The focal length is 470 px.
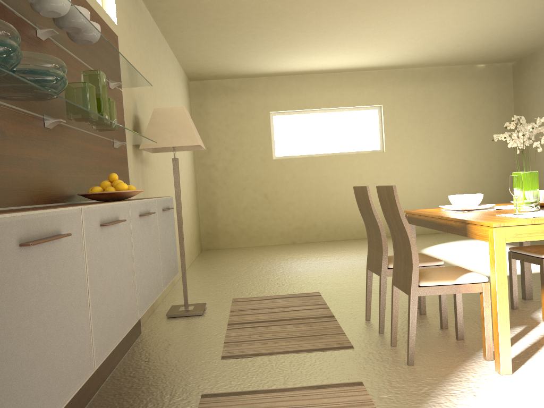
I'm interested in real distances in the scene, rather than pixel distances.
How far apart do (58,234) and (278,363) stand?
1.80 meters

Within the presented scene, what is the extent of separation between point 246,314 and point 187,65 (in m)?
4.60

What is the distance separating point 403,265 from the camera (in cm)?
278

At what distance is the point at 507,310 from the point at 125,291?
6.23 feet

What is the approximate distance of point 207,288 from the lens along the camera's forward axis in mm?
5106

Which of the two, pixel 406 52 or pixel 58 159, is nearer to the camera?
pixel 58 159

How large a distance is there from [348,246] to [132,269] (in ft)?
19.0

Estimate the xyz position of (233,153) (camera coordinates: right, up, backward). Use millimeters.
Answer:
(-683, 900, -8354)

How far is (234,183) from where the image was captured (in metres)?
8.37

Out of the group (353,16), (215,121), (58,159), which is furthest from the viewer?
(215,121)

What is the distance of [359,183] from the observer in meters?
8.46

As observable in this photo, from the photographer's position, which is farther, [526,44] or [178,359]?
[526,44]

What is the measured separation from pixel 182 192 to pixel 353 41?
317 cm

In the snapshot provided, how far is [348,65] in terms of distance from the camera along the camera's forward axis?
7.88m

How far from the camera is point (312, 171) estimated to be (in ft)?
27.6

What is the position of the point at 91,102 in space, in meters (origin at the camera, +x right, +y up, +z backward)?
(-0.84, 0.47, -2.18)

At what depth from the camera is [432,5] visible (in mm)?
5388

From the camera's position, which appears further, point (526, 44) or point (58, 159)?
point (526, 44)

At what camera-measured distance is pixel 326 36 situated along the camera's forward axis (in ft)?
20.6

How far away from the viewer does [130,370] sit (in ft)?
9.43

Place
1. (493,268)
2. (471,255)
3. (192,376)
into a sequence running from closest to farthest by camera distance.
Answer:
(493,268) < (192,376) < (471,255)

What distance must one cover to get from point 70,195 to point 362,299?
2.71 m

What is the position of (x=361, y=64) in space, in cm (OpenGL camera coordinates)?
(150, 234, -787)
